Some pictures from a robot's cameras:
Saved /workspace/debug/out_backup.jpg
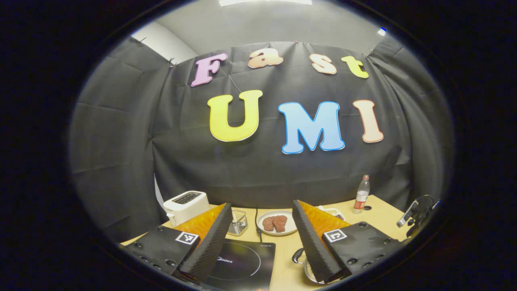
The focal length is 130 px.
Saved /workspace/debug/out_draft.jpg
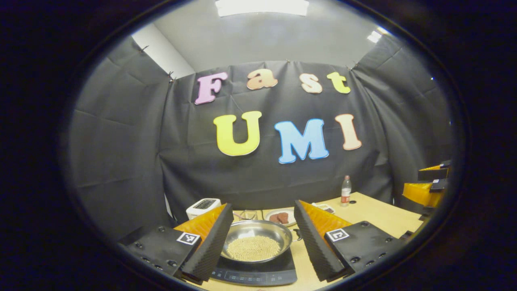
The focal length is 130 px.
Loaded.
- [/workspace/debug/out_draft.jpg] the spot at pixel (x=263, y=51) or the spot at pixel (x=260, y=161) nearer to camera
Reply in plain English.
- The closer one is the spot at pixel (x=260, y=161).
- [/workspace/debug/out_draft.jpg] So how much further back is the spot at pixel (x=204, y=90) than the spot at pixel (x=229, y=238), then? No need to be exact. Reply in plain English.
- Around 58 cm deeper.
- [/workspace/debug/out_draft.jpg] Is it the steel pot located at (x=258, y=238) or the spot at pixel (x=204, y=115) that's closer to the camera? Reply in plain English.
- The steel pot located at (x=258, y=238) is nearer.
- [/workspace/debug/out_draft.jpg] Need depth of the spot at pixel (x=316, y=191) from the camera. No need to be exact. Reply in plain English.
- Close to 83 cm.
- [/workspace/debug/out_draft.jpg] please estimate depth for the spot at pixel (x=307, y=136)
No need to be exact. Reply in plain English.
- I'd say 90 cm.
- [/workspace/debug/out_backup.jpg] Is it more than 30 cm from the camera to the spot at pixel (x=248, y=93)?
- Yes.
